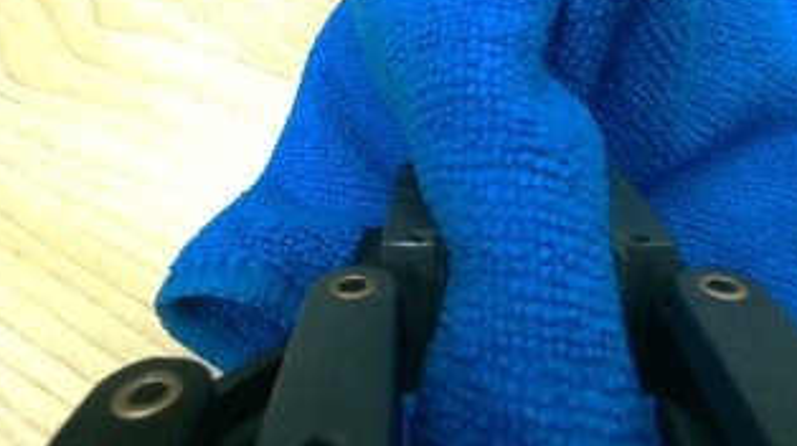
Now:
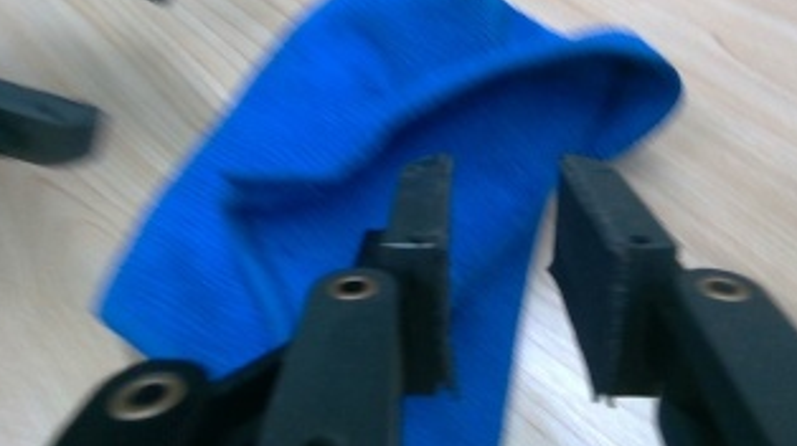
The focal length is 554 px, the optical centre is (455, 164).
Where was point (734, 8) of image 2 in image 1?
out of view
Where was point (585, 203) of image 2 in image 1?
on the gripper
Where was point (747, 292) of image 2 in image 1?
on the gripper
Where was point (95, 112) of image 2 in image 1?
moved
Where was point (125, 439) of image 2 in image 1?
on the gripper
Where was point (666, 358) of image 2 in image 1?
on the gripper
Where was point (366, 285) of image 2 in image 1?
on the gripper
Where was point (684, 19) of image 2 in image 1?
out of view
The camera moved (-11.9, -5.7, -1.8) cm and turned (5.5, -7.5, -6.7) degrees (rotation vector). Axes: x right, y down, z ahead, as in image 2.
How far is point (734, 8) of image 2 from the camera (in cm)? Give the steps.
Same point in image 1: out of view, so can't triangulate
Depth by eye ≈ 24.1 cm
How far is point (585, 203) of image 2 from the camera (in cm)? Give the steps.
Same point in image 1: it moves with the camera, so can't triangulate
Depth by eye ≈ 8.5 cm
